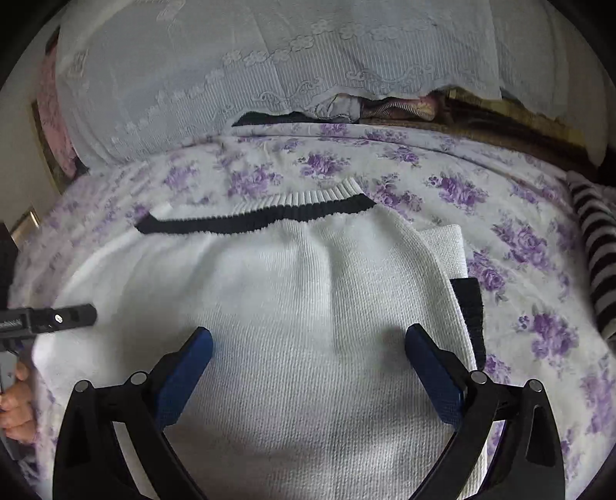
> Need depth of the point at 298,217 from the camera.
0.191m
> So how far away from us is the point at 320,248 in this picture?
0.165m
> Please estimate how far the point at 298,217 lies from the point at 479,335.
0.154m
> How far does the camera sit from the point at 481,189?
0.194m
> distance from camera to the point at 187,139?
0.500m
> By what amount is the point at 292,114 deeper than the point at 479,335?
0.362m
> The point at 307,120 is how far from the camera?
0.449m
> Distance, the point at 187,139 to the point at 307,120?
0.317m
